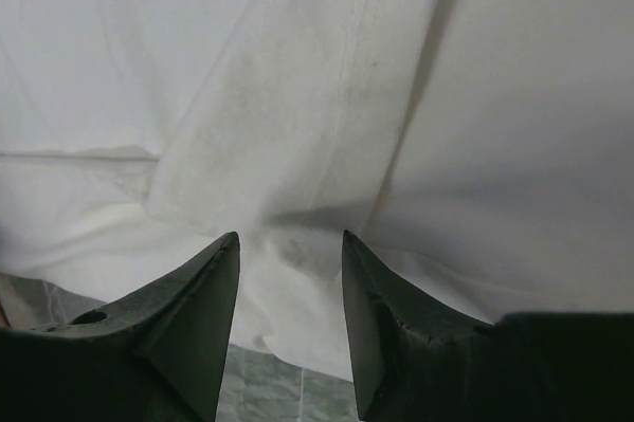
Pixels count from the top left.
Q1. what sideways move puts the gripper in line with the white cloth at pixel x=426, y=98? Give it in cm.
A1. The arm's lateral step to align the jaws with the white cloth at pixel x=426, y=98 is 4.2 cm right.

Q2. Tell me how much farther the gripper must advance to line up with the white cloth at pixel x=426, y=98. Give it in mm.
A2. Ignoring sideways offset, the white cloth at pixel x=426, y=98 is ahead of the fingertips along the tool axis by 21 mm.

